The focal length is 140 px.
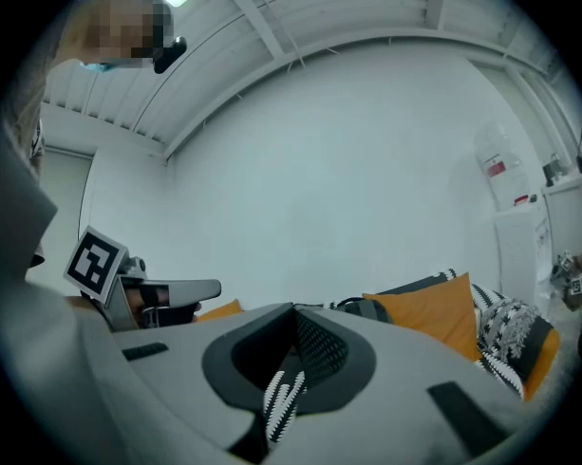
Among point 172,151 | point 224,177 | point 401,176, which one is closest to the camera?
point 401,176

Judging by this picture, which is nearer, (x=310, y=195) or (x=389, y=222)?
(x=389, y=222)

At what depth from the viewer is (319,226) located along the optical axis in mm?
733

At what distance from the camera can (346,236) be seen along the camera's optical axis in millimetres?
689

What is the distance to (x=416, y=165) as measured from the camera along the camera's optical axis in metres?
0.56

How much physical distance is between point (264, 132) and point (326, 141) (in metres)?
0.43

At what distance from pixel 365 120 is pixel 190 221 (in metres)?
1.43

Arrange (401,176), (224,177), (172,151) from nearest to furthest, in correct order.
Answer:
(401,176)
(224,177)
(172,151)

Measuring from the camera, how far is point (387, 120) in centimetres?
60.4

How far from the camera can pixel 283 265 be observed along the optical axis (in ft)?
2.58

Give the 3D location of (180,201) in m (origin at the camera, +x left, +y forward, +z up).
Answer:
(0.995, 1.101, 0.281)

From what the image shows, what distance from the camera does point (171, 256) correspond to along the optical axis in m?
1.10

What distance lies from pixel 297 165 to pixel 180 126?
124.0 cm

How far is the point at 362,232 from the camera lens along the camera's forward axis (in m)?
0.66

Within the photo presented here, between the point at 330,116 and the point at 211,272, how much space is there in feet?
4.34

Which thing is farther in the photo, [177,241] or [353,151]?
[177,241]

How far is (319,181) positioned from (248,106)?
0.90 m

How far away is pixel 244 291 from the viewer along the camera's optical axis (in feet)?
2.83

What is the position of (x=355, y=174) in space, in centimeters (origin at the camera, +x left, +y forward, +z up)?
(-33.4, 67.7, 30.5)

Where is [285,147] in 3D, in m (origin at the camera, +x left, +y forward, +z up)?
(0.036, 0.805, 0.521)

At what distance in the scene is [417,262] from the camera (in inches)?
21.91

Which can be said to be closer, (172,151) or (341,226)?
(341,226)

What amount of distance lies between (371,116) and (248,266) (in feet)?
3.86
